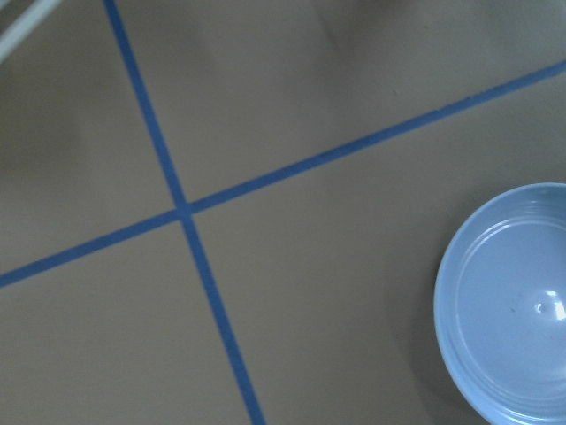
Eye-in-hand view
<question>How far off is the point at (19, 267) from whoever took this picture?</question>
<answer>32 cm</answer>
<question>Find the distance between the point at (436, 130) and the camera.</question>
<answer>36 cm</answer>
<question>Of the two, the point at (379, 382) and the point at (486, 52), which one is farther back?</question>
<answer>the point at (486, 52)</answer>
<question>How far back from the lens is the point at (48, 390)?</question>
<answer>31 cm</answer>
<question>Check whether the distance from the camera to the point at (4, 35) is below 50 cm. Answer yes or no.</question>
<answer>yes</answer>
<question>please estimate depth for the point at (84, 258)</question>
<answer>32 cm</answer>
